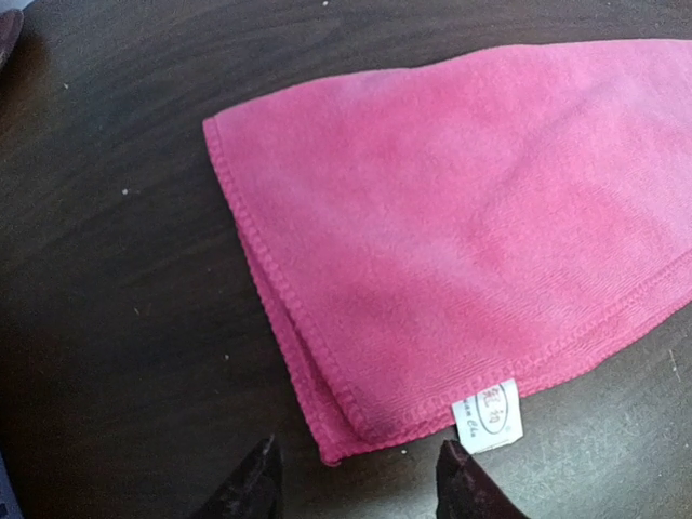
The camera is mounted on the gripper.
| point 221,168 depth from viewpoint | 136 mm. |
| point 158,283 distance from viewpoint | 135 mm. |
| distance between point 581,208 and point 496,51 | 83 mm. |
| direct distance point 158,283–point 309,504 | 106 mm. |
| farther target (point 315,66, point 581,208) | Point 315,66. |
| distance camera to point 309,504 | 118 mm. |
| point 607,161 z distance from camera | 135 mm. |
